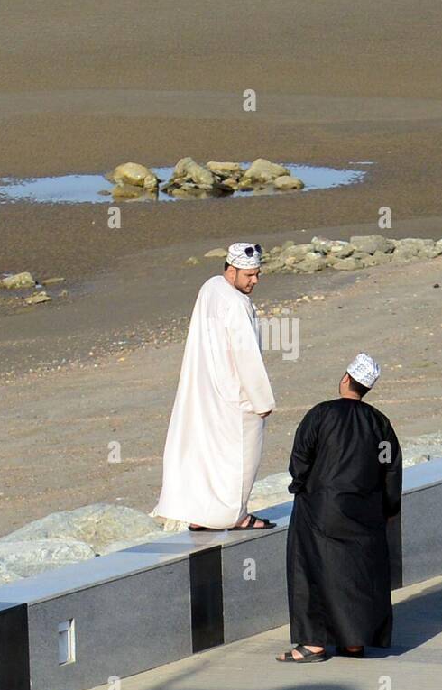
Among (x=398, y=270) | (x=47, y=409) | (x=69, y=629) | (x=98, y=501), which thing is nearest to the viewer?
(x=69, y=629)

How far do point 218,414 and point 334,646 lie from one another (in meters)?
1.23

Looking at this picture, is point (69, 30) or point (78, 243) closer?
point (78, 243)

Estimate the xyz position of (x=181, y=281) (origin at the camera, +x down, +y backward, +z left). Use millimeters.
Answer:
(-716, -25724, 445)

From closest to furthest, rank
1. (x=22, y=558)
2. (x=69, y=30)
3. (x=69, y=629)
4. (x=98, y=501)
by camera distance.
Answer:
(x=69, y=629), (x=22, y=558), (x=98, y=501), (x=69, y=30)

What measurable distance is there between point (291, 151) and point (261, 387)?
22.4 meters

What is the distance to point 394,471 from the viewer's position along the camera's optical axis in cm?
1059

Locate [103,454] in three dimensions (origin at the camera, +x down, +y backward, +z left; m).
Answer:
(0.87, -18.14, 0.94)

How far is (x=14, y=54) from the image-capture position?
134 ft

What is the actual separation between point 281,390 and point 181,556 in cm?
915

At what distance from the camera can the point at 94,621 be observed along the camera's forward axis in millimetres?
10218

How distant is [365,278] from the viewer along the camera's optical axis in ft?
80.8

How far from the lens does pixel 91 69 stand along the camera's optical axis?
129 feet

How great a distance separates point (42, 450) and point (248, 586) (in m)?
7.69

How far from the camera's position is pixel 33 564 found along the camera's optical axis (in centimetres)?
1193

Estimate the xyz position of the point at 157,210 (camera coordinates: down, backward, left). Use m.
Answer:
(-1.77, -29.82, 0.84)

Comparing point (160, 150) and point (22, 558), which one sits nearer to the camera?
point (22, 558)

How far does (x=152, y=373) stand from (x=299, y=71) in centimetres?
1822

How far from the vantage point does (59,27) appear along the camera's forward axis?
140ft

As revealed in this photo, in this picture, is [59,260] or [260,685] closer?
[260,685]

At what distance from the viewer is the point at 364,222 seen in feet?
92.7

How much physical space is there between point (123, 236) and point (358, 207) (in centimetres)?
313

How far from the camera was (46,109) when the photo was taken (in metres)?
36.5
